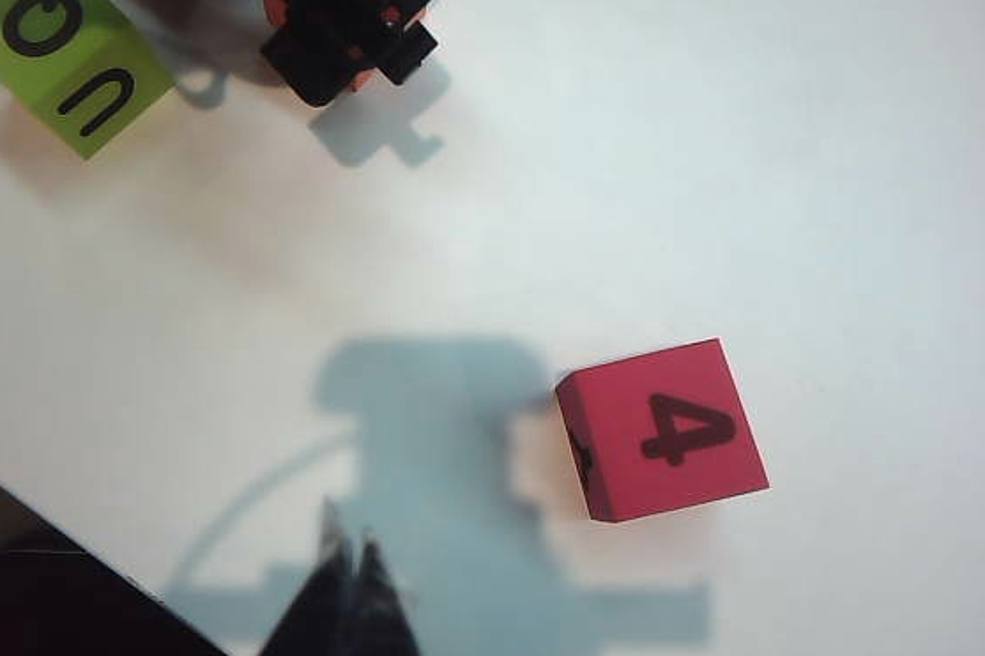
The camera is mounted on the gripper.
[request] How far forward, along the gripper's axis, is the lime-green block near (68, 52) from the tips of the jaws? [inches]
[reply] Something like 9.4 in.
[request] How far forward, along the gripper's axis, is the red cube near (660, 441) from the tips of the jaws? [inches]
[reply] Something like 5.1 in.
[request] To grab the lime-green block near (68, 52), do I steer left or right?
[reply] Left, that's it.
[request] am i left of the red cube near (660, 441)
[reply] Yes.
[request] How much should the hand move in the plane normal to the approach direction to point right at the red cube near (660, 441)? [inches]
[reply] It's 3.2 in right and 4.3 in down in the gripper's frame.
